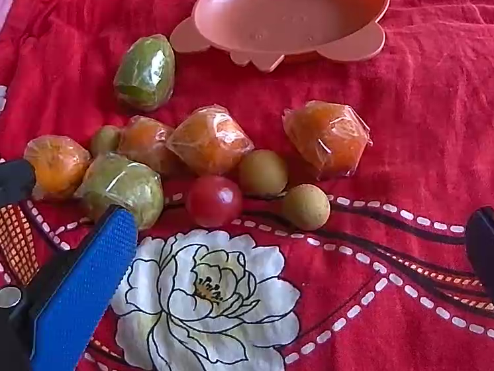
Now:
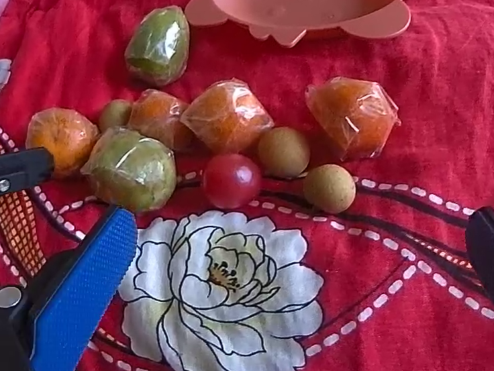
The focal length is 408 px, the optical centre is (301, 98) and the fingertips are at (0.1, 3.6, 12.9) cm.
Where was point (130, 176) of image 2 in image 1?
[120, 199]
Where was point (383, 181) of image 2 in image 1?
[357, 198]
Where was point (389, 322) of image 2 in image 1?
[363, 332]
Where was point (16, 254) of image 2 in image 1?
[16, 273]
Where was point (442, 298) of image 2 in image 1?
[414, 308]
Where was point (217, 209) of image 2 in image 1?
[202, 228]
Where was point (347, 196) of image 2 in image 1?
[321, 214]
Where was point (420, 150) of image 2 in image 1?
[393, 168]
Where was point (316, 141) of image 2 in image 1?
[293, 162]
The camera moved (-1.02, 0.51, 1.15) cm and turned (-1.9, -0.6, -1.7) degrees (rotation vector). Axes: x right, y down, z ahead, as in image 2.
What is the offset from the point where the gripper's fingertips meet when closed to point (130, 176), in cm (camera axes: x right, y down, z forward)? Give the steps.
Same point in image 1: (120, 199)
Lens distortion: too large to triangulate
Depth by eye ≈ 17.9 cm
Right of the camera ≈ -8.1 cm
Down from the camera ≈ 3.7 cm
From the fingertips = (right, down, depth) − fingertips = (-8.1, 3.7, 17.9) − (0.1, 3.6, 12.9) = (-8.2, 0.1, 5.0) cm
Would the fingertips close on that exact spot? no
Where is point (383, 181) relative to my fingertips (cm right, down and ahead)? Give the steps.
Same point in image 1: (357, 198)
Lens distortion: small
With the camera's turn undone = (357, 198) rotated by (1.9, 0.6, 1.7) degrees = (358, 186)
Shift in x = 358 − 383 = -25 px
Pixels from centre = 358 − 301 = 57 px
Depth = (focal length × move right − pixels from centre × move ahead) / shift = (408 × (-1.02) − 57 × 1.15) / (-25) = (-416.16 − 65.55) / (-25) = -481.71 / (-25) = 19.3 cm
Right of the camera = (x − centre x) × depth / focal length = (383 − 301) × 19.3 / 408 = 3.9 cm
Down from the camera = (y − centre y) × depth / focal length = (181 − 98) × 19.3 / 408 = 3.9 cm
From the fingertips = (right, down, depth) − fingertips = (3.9, 3.9, 19.3) − (0.1, 3.6, 12.9) = (3.8, 0.3, 6.4) cm
Would the fingertips close on that exact spot? no
